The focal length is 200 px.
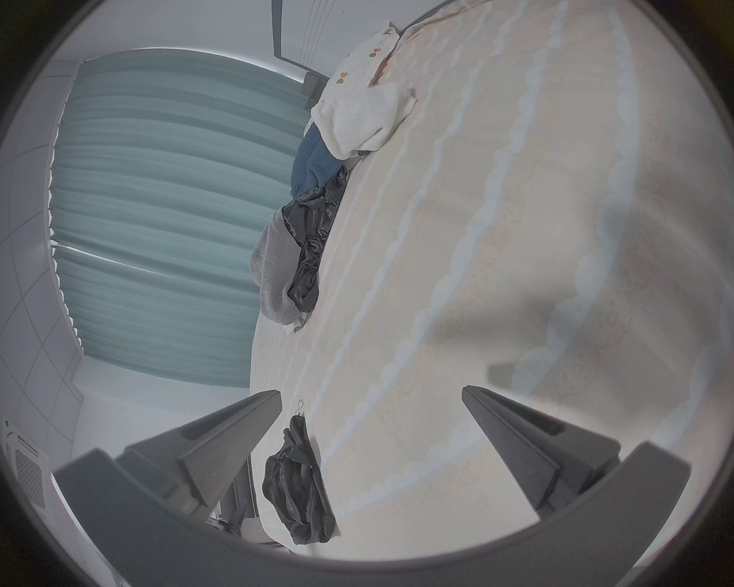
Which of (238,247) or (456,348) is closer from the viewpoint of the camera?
(456,348)

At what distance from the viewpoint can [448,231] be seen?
0.14 metres

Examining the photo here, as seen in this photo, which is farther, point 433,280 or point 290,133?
point 290,133

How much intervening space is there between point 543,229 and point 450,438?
137 millimetres

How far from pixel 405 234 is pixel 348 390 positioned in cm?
17.8

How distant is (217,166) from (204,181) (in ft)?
0.46

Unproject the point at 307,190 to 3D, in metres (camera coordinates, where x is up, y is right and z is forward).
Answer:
(0.207, -0.118, 0.361)

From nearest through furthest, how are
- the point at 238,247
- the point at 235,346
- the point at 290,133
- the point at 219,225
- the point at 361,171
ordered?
the point at 361,171 < the point at 290,133 < the point at 219,225 < the point at 238,247 < the point at 235,346

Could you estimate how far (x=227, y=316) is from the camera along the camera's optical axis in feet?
5.52

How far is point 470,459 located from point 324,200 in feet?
1.35

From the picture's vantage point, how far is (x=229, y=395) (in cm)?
213.0

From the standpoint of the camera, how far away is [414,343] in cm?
14.9

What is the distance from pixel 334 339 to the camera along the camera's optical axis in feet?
0.86

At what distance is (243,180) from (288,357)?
53.60 inches

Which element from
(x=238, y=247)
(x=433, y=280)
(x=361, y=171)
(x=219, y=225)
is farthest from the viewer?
(x=238, y=247)

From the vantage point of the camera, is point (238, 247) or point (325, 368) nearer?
point (325, 368)

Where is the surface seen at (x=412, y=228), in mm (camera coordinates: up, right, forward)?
(60, 42, 176)

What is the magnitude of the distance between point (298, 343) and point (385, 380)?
28.1 cm

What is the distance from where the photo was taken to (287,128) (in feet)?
3.49

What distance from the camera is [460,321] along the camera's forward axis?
121 millimetres

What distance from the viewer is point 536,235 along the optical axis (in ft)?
0.28

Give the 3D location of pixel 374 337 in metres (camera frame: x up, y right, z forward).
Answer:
(-0.043, 0.008, 0.191)

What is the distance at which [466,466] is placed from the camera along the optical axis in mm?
89
